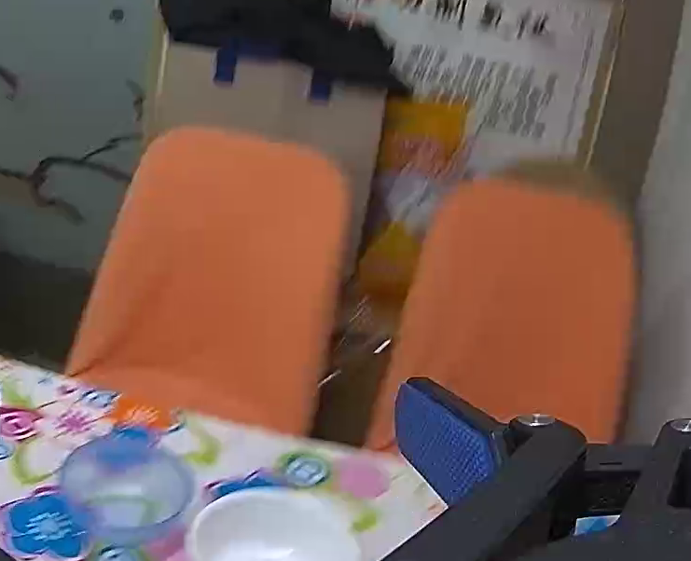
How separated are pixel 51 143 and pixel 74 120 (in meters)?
0.089

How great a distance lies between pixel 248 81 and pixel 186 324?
46.8 cm

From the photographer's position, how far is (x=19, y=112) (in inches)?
59.90

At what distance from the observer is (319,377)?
3.323 feet

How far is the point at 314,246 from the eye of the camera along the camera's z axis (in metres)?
0.988

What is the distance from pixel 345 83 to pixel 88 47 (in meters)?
0.647

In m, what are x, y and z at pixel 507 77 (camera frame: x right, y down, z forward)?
(0.342, -0.402, 1.360)

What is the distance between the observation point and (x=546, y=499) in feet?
0.266

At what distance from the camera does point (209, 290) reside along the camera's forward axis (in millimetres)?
1020

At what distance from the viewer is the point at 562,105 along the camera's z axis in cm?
137.7

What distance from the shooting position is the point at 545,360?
1.037 meters

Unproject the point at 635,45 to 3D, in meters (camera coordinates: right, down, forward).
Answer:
(0.619, -0.459, 1.297)

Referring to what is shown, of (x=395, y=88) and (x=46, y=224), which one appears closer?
(x=395, y=88)

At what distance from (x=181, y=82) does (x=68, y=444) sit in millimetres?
862

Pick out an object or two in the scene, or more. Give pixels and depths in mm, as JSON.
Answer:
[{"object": "white bowl", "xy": [275, 530], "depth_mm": 499}, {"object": "blue bowl", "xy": [126, 488], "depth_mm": 514}]

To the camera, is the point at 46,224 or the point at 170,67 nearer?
the point at 170,67

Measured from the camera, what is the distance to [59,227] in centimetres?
163.6

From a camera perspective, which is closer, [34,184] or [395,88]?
[395,88]
